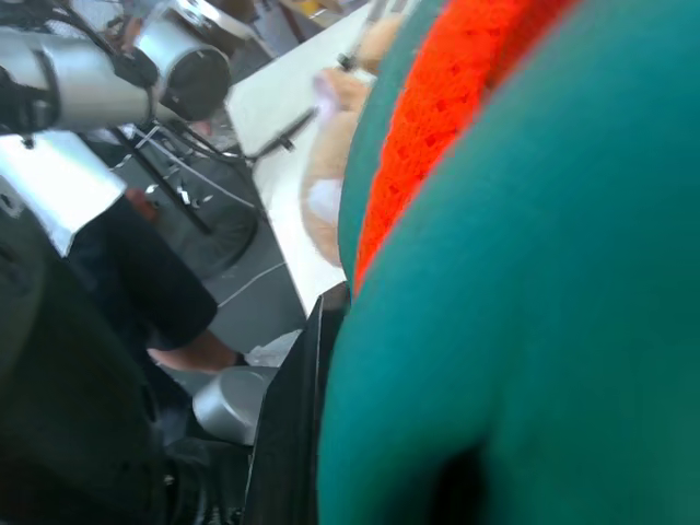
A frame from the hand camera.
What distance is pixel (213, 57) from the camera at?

0.361 metres, roughly.

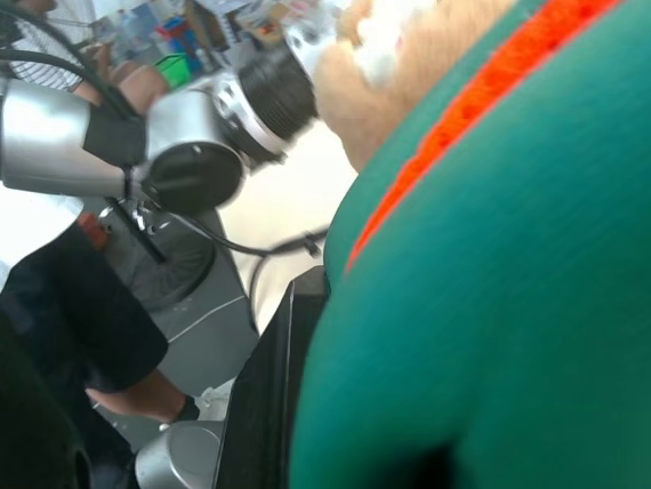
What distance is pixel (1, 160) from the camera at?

0.262 metres, roughly.

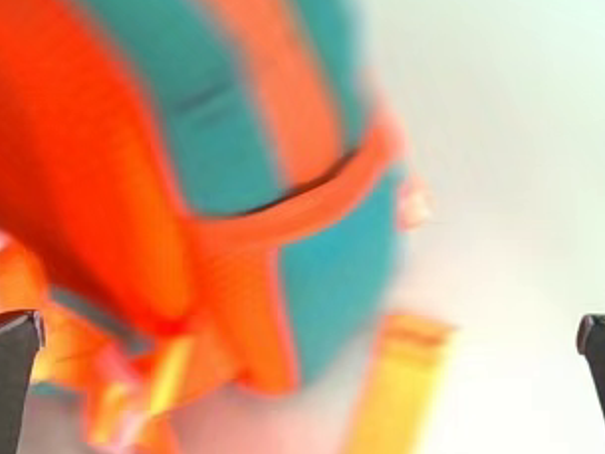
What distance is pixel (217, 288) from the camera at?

0.187 metres, roughly.

